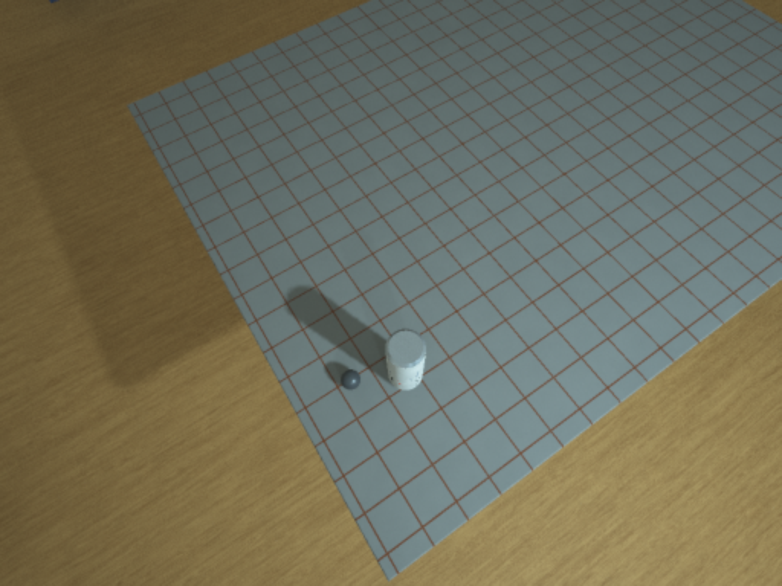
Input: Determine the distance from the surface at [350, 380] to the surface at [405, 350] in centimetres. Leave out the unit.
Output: 13.3
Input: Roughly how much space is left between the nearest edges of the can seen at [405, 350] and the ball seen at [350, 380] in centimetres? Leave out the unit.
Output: 4.3
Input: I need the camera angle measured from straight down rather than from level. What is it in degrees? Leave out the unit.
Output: 25
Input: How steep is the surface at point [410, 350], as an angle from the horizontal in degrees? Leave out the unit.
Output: 0
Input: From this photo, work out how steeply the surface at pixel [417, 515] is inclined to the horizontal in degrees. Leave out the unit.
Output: 0
